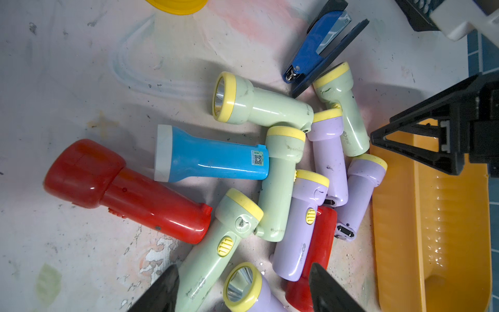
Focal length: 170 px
Query: is the gripper right of the lilac flashlight at 310,185
Result: no
Query: Along the tool's pointing axis, how far past the tip is the lilac flashlight at 310,185? Tell me briefly.
Result: 11.0 cm ahead.
Query: left or right for the red flashlight at 89,178
Tell me briefly.
Result: Left, I think.
Query: How far should I advance the hand so its fingertips are level with the red flashlight at 89,178? Tell me briefly.
Result: I'd say 4.9 cm.
Query: For the tool to point directly at the red flashlight at 89,178, does it move up or down in the camera picture? Tell me briefly.
Result: Go up to aim at the red flashlight at 89,178.
